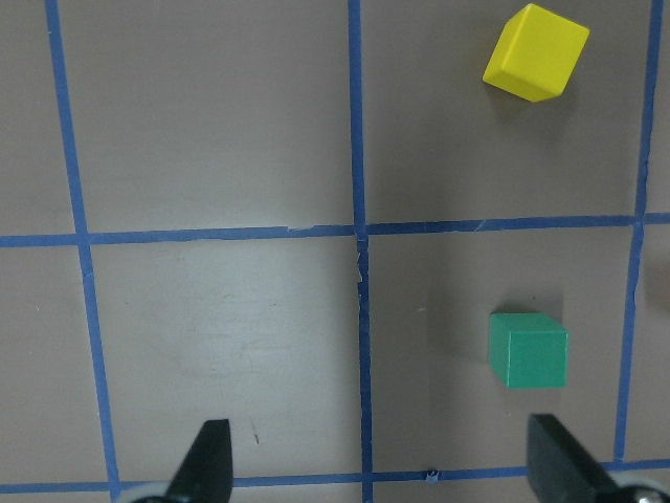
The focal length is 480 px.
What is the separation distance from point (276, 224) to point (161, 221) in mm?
100

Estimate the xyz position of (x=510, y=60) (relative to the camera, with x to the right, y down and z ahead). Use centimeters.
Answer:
(12.4, -13.8, 35.0)

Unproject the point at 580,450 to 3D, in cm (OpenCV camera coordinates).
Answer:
(6.1, 5.0, 12.2)

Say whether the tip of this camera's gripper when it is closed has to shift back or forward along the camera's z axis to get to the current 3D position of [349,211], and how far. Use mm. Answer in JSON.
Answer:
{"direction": "forward", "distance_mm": 258}

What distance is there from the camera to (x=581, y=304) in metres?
0.435

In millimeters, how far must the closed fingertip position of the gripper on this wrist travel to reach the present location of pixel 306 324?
280

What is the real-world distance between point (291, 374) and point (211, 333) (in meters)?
0.081

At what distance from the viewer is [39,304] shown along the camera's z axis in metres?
0.432

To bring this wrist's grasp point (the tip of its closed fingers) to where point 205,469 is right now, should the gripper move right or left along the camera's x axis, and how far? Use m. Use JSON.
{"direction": "left", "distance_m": 0.045}

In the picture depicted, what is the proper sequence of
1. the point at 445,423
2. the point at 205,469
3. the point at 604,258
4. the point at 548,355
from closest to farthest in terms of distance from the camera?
the point at 205,469
the point at 548,355
the point at 604,258
the point at 445,423

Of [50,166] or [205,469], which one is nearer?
[205,469]

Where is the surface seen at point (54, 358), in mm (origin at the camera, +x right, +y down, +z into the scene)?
(-260, 99, 441)

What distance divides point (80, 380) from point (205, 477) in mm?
392

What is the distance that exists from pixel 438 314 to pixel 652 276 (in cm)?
19.4

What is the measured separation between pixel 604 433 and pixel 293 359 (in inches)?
11.92

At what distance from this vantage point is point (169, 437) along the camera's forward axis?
456mm

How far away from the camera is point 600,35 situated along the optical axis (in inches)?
15.48

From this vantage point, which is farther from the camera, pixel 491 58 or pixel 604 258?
pixel 604 258

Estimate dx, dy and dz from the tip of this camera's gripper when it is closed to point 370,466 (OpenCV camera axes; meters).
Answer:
(0.017, 0.148, 0.303)

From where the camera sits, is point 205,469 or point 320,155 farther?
point 320,155

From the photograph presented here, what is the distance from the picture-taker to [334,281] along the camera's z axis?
1.410 ft

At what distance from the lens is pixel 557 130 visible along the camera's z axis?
407 millimetres

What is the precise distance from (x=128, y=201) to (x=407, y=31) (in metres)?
0.273

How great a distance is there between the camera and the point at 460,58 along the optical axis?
0.396 m

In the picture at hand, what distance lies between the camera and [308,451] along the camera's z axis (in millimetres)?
460

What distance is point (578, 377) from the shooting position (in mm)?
447

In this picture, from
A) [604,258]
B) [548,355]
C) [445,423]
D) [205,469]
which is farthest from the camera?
[445,423]
